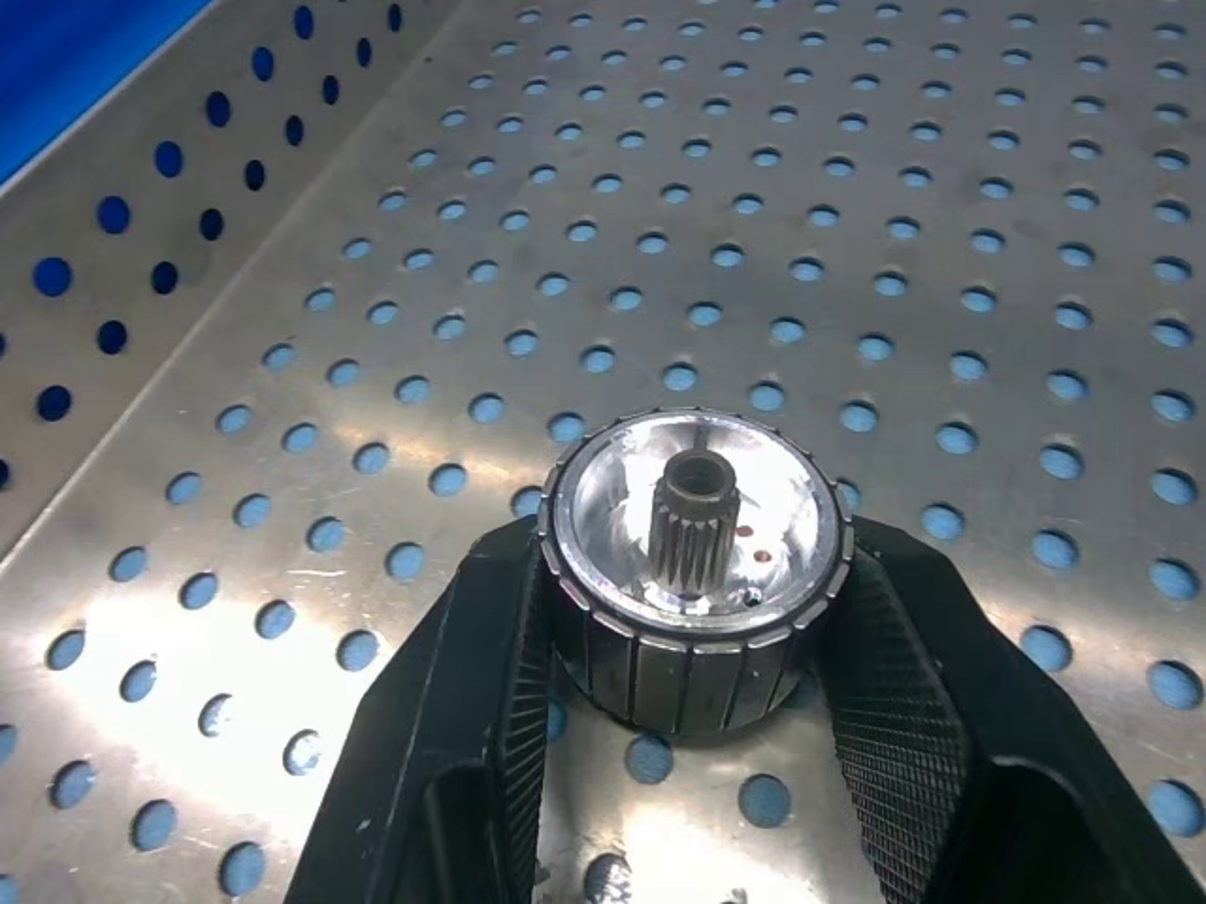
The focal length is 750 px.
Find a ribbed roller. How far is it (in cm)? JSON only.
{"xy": [688, 547], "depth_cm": 8.2}
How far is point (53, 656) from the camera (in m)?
0.114
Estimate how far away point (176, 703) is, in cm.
10.8
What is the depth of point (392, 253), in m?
0.159
